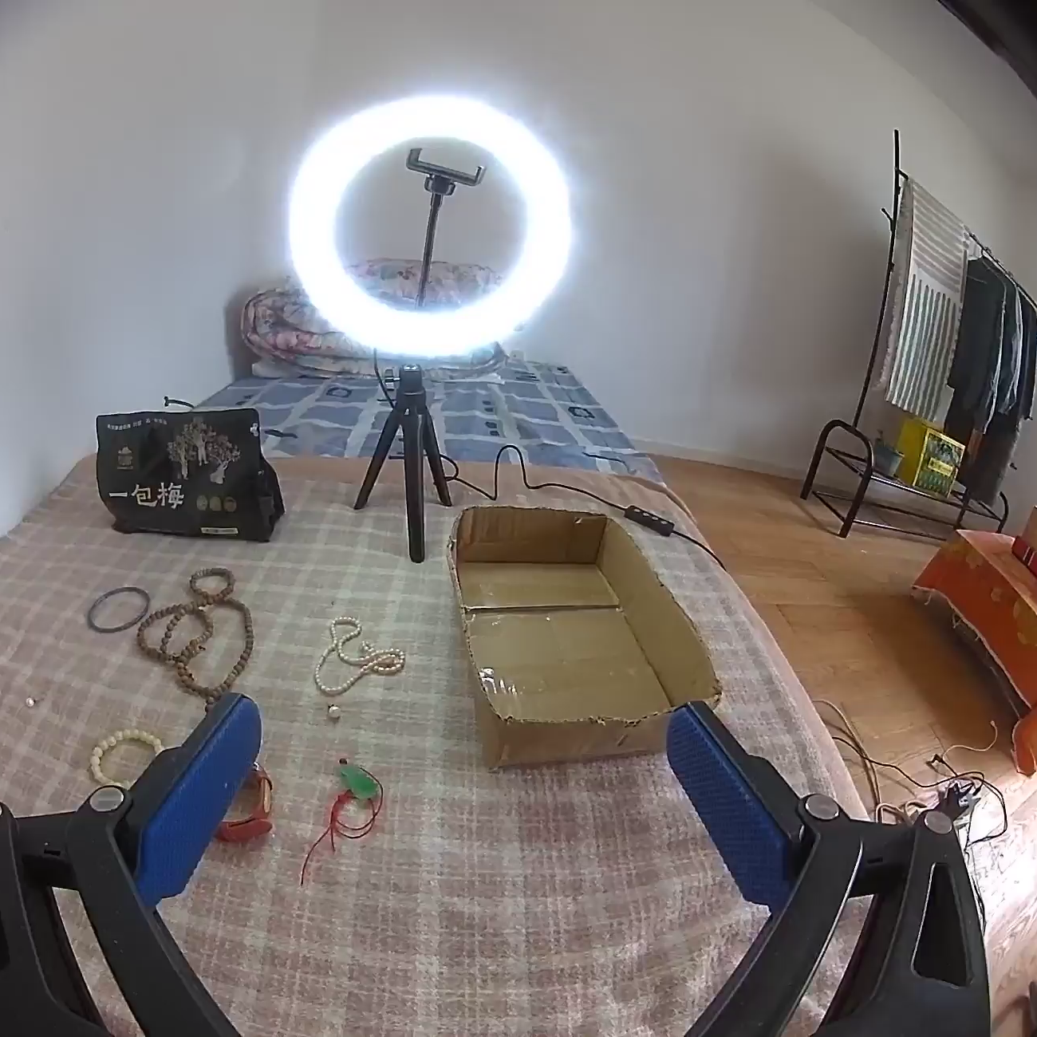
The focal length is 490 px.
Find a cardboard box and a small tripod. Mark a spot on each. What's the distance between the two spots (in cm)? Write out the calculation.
Cardboard box: pixel (585, 653), depth ≈ 40.4 cm
Small tripod: pixel (408, 412), depth ≈ 50.0 cm
Gap in the image plane ≈ 28.4 cm
Depth gap = 50.0 − 40.4 = 9.6 cm
Distance = √(gap in the image plane² + depth gap²) = √(28.4² + 9.6²) = 30.0 cm
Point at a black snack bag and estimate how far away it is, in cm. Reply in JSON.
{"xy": [191, 473], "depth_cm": 48.9}
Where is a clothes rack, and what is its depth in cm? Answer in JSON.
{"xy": [869, 466], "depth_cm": 128.4}
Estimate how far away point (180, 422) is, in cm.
45.9
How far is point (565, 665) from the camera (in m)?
0.389
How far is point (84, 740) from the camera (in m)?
0.273
